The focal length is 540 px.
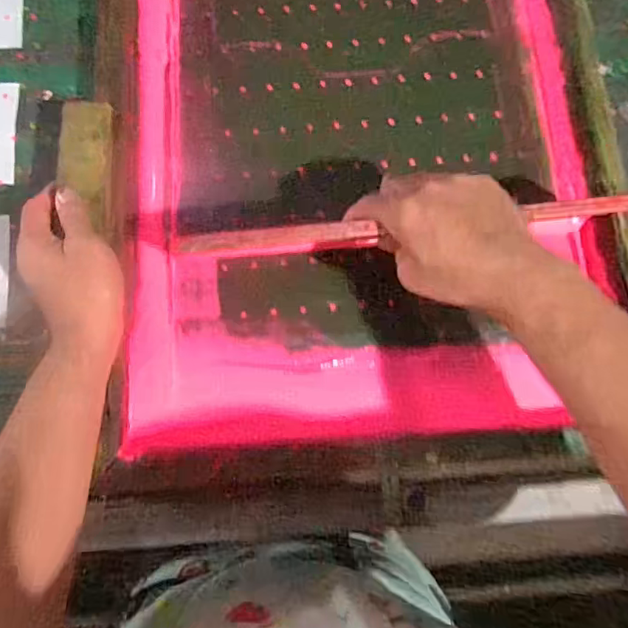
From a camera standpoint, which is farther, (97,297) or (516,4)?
(516,4)

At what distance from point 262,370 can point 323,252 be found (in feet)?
0.423

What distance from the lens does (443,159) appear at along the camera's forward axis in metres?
0.587

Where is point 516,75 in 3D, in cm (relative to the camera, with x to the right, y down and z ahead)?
(22.0, -26.6, 61.0)

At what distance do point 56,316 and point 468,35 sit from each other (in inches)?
21.03

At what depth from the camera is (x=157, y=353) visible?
1.668 feet

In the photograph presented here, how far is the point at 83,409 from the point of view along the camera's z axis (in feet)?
1.285

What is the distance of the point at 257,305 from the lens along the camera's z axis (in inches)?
21.10

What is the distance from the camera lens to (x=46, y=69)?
522 mm

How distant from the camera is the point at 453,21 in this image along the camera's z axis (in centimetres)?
60.9

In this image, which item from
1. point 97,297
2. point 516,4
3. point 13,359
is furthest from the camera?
point 516,4

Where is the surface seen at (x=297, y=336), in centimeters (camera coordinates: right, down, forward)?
(-2.0, 1.9, 54.2)

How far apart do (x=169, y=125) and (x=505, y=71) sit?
0.376m

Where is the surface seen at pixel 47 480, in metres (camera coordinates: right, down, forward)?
(-0.179, 0.110, 0.360)

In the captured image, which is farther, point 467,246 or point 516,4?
point 516,4

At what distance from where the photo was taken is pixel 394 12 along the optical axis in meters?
0.597

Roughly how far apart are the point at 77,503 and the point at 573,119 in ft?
1.931

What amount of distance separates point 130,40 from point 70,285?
0.306 metres

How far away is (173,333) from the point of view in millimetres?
517

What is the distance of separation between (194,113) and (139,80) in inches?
2.73

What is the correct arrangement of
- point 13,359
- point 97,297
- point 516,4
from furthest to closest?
point 516,4
point 13,359
point 97,297

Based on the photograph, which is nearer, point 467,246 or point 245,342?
point 467,246

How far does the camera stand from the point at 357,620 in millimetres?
399
